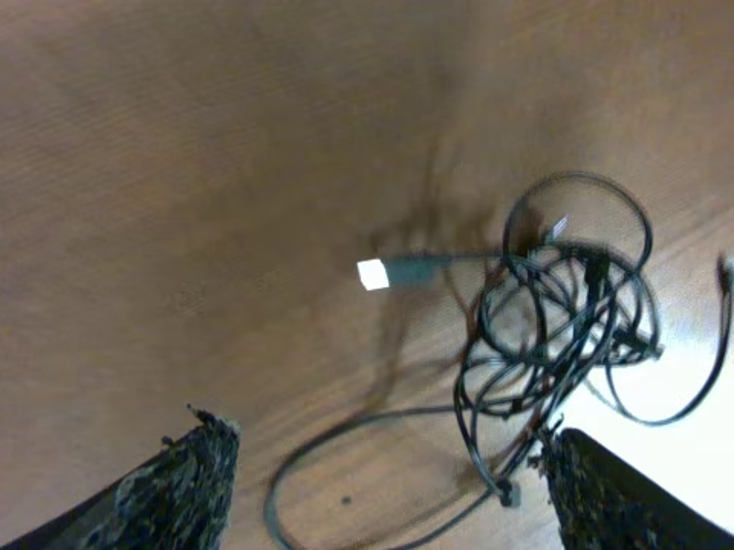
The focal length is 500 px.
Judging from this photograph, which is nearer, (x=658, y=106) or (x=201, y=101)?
(x=201, y=101)

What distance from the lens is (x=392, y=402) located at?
30.9 centimetres

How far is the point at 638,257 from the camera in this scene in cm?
35.0

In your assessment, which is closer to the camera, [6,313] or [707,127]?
[6,313]

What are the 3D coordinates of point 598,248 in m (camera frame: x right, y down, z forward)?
(0.161, -0.019, 0.332)

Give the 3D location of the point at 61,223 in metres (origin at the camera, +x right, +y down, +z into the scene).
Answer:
(-0.164, -0.028, 0.279)

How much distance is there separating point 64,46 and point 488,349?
0.304m

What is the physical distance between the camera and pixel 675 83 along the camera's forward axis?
364mm

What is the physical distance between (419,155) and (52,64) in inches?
8.35

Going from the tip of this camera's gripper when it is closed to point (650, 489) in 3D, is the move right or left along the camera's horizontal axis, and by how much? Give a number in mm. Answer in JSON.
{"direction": "right", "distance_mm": 34}

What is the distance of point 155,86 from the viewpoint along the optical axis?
0.291 metres

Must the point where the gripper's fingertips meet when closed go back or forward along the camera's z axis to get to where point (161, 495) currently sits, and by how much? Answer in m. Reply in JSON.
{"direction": "back", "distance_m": 0.026}

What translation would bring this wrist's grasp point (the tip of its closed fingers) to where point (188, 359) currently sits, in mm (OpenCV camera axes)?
(-106, 14, 192)

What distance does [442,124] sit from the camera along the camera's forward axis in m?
0.325

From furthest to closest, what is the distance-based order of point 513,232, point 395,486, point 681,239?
1. point 681,239
2. point 513,232
3. point 395,486

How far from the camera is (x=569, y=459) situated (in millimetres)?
88

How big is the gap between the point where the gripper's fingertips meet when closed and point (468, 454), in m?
0.244

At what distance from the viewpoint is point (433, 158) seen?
0.322m

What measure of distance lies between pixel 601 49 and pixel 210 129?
0.282 metres

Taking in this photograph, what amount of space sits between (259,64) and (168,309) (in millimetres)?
154

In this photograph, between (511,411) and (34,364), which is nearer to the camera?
(34,364)

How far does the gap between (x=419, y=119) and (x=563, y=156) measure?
0.353 feet

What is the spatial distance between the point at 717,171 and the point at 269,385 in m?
0.370

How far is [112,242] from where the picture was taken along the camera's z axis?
0.283 meters

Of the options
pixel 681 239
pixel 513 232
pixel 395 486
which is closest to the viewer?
pixel 395 486

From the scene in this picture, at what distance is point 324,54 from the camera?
31.2 cm

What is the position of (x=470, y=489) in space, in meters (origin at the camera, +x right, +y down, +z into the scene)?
(0.067, 0.139, 0.316)
